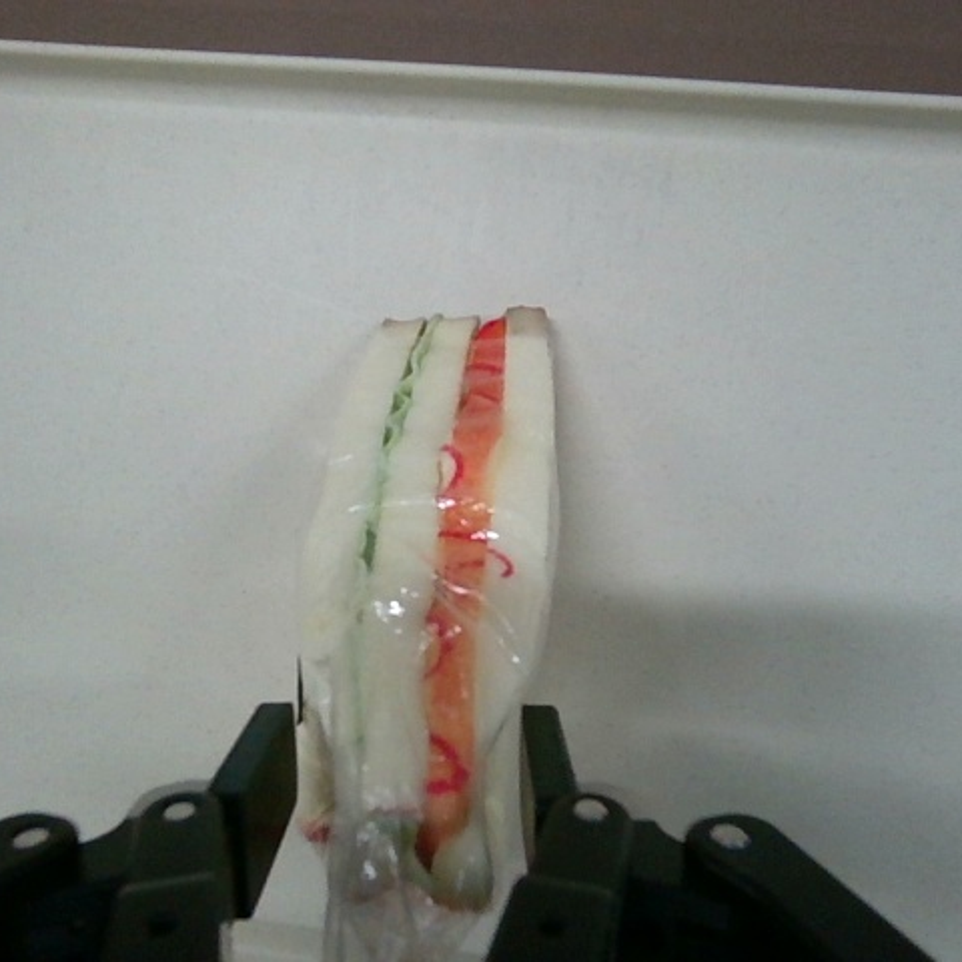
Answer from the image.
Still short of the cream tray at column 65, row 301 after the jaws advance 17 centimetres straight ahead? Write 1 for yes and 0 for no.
0
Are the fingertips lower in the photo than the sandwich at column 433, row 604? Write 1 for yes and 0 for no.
1
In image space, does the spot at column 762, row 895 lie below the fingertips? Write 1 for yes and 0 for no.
1
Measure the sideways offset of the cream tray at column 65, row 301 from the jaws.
10.6 centimetres left
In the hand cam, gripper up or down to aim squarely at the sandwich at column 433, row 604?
up
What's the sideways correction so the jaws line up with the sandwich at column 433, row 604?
0.6 centimetres right
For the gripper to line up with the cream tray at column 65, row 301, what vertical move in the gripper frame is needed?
9.6 centimetres up
